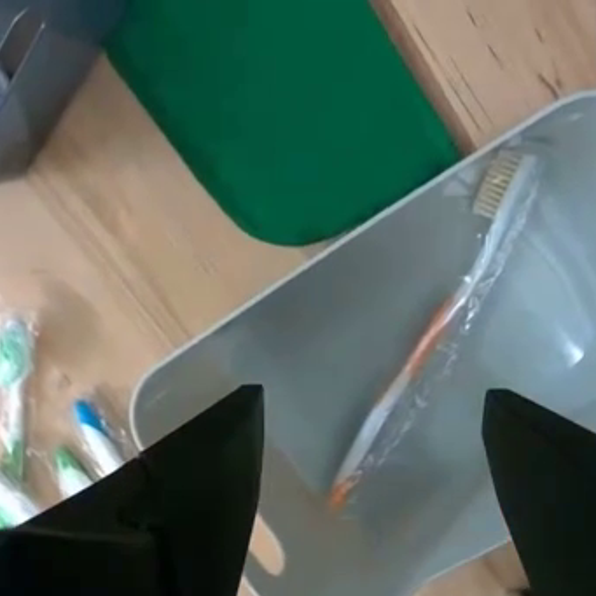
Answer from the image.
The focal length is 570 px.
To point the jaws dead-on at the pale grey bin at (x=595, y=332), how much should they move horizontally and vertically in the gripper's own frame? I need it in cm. The sideways and vertical offset from the gripper's axis to the pale grey bin at (x=595, y=332) is 10.6 cm right and 3.7 cm down.
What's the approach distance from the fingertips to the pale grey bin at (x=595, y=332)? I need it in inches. In the gripper's forward direction, the gap from the tips to the pale grey bin at (x=595, y=332) measures 5.6 in.
